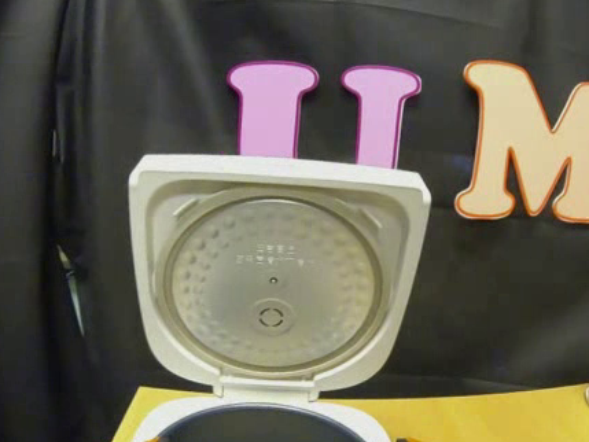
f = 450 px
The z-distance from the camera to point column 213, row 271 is 34.2 centimeters.
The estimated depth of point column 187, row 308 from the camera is 35.4 centimeters.
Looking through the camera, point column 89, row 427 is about 67.1 centimeters away.
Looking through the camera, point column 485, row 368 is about 73.3 centimeters away.
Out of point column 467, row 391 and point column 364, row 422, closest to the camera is point column 364, row 422.
